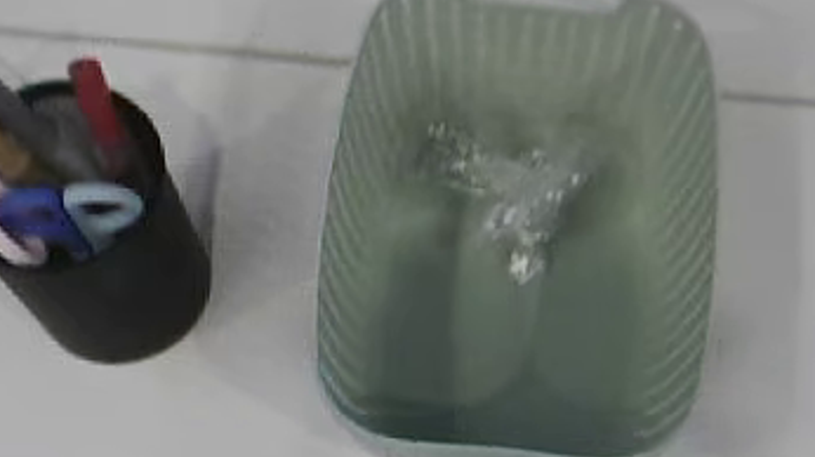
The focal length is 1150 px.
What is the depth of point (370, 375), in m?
0.514
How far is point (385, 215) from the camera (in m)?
0.527
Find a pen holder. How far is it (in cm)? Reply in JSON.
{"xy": [90, 283], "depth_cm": 43.8}
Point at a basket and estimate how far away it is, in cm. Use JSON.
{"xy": [354, 283], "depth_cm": 48.5}
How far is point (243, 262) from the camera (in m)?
0.541
